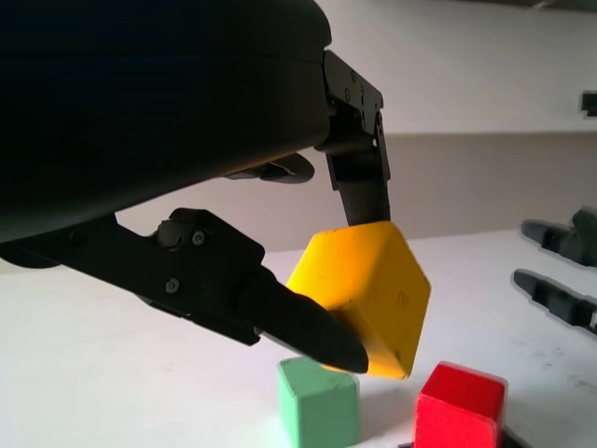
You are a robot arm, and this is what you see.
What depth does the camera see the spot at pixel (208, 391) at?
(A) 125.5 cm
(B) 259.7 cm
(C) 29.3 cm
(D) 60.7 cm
(C) 29.3 cm
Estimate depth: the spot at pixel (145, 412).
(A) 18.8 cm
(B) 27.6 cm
(B) 27.6 cm
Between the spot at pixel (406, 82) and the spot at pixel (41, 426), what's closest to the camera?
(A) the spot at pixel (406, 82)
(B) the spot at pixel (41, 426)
(B) the spot at pixel (41, 426)
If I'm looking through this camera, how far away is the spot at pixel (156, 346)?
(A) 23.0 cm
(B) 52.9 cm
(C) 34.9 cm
(C) 34.9 cm
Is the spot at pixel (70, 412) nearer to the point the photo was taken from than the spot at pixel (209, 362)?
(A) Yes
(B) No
(A) Yes
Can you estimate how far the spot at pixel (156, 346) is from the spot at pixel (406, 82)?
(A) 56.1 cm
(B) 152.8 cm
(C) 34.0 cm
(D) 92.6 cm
(A) 56.1 cm
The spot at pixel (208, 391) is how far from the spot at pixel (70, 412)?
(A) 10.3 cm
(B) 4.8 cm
(A) 10.3 cm
